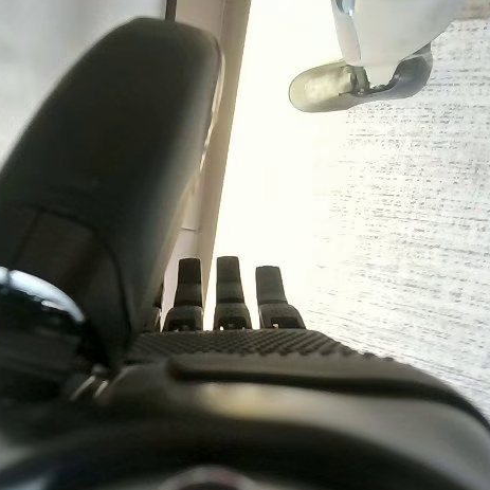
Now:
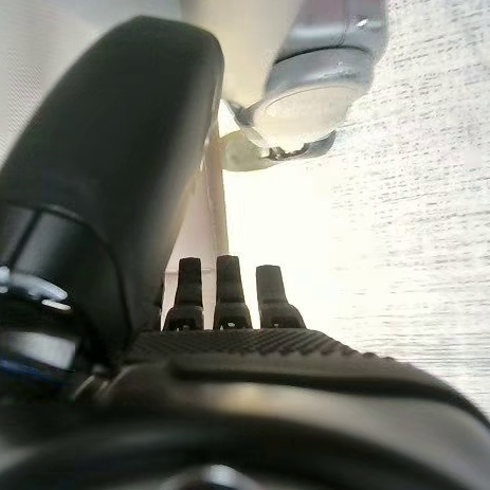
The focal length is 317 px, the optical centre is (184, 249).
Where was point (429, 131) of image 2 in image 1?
[437, 160]
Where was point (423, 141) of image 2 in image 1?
[429, 168]
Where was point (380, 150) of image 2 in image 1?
[386, 167]
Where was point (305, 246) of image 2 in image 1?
[295, 238]
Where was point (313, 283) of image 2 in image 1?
[293, 273]
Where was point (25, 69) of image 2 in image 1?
[70, 24]
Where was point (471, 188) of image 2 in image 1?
[461, 226]
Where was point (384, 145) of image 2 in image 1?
[392, 163]
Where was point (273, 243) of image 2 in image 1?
[268, 228]
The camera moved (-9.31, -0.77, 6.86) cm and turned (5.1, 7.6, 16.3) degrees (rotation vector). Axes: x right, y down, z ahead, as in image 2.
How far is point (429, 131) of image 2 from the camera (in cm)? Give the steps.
In image 1: (437, 160)
Lens distortion: small
With the camera's turn undone = (437, 160) rotated by (-5.1, -7.6, -16.3) degrees = (343, 141)
Disparity in x = 343 - 429 = -86 px
Pixels from centre = 343 - 184 = 159 px
Depth = (focal length · move right - pixels from centre · move ahead) / disparity = (317 · (-9.31) - 159 · 6.86) / (-86) = (-2951.27 - 1090.74) / (-86) = -4042.01 / (-86) = 47.0 cm
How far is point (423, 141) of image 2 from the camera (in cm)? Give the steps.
In image 1: (429, 168)
Lens distortion: small
With the camera's turn undone = (429, 168) rotated by (-5.1, -7.6, -16.3) degrees = (339, 150)
Disparity in x = 339 - 423 = -84 px
Pixels from centre = 339 - 184 = 155 px
Depth = (focal length · move right - pixels from centre · move ahead) / disparity = (317 · (-9.31) - 155 · 6.86) / (-84) = (-2951.27 - 1063.3) / (-84) = -4014.57 / (-84) = 47.8 cm
